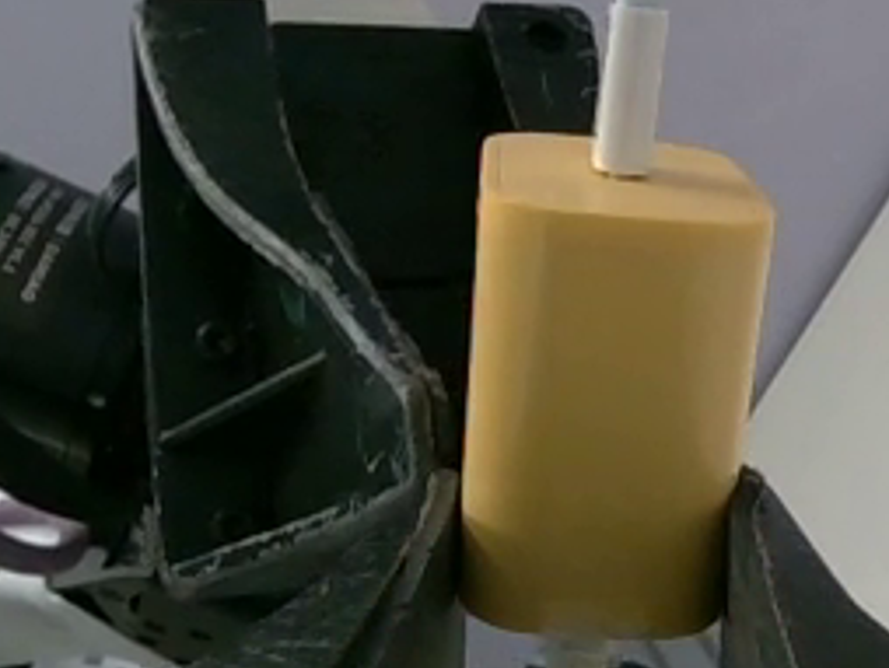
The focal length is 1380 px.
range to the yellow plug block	12 cm
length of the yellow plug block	4 cm
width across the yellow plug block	3 cm
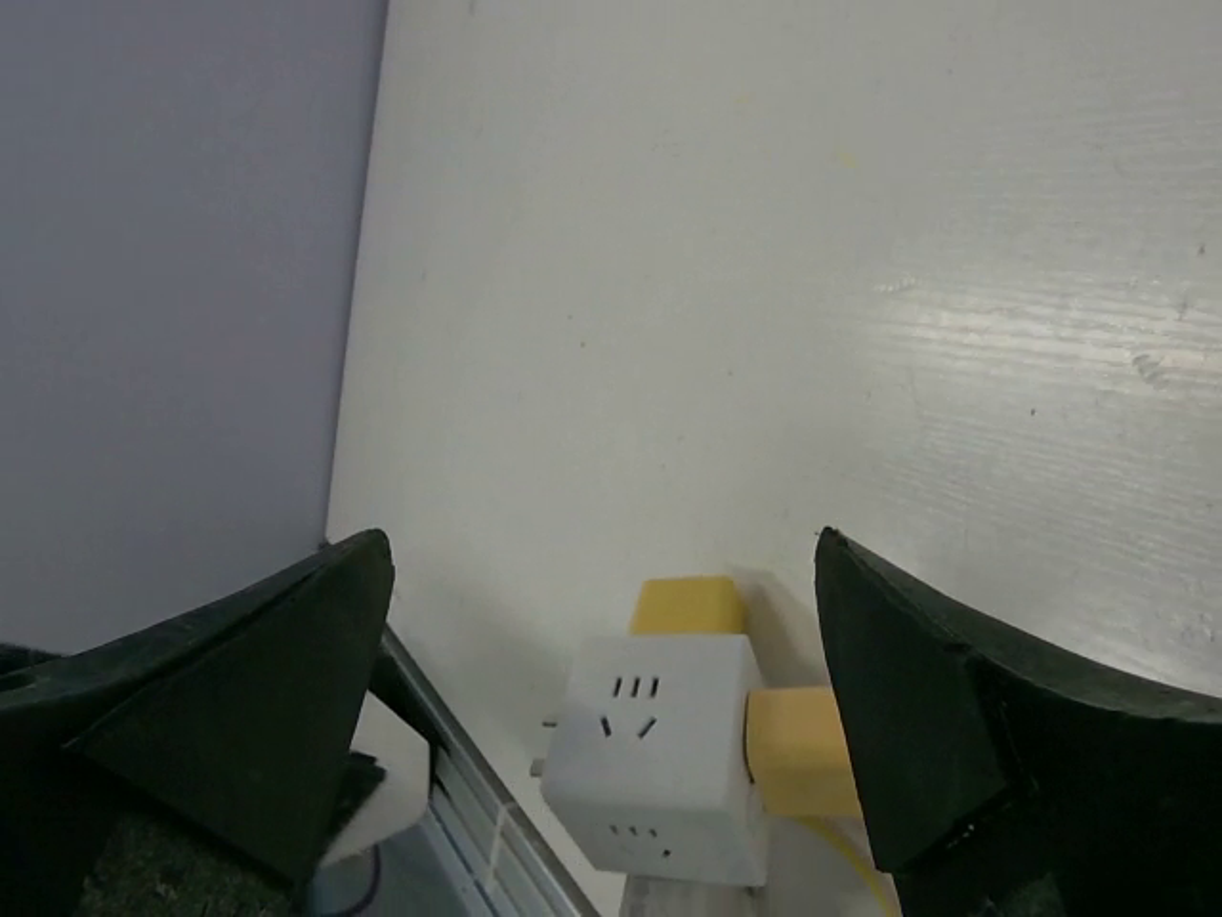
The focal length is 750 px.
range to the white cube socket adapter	21 cm
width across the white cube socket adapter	6 cm
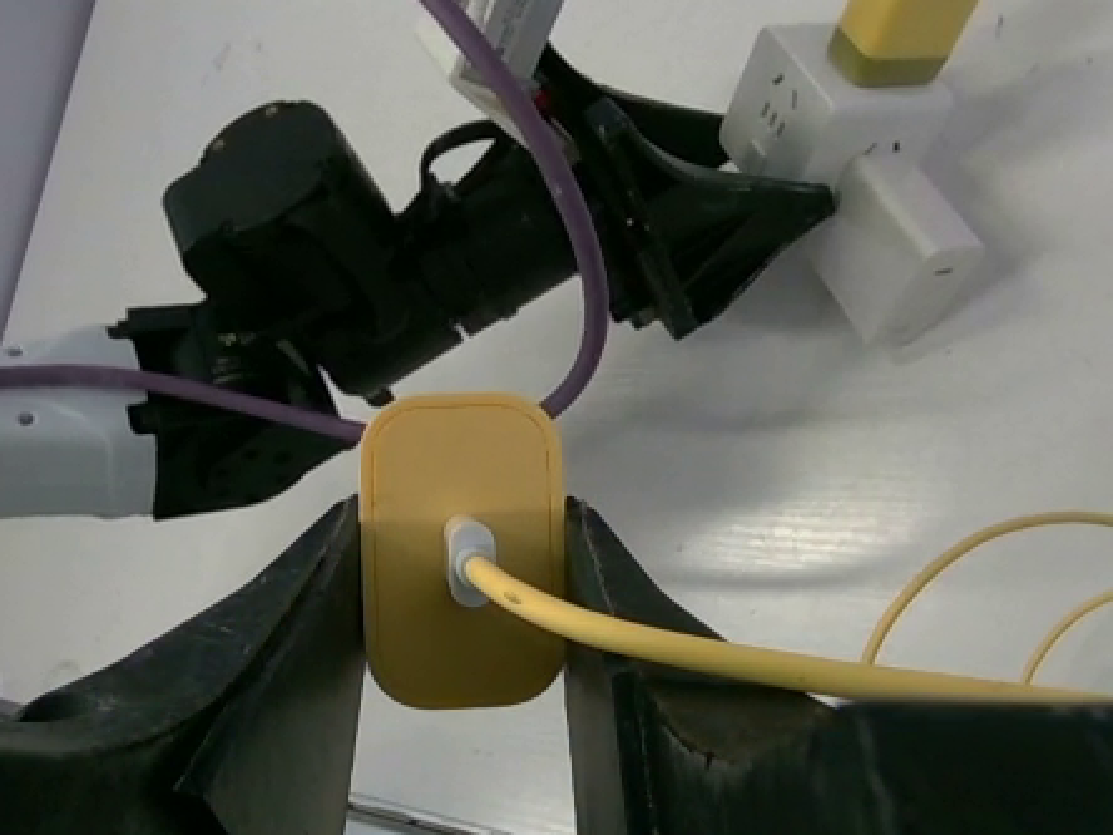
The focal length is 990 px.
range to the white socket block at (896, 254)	37 cm
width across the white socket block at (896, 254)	6 cm
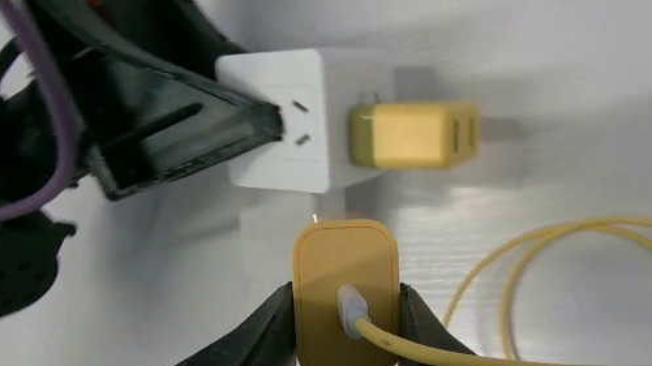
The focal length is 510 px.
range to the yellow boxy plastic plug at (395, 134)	20 cm
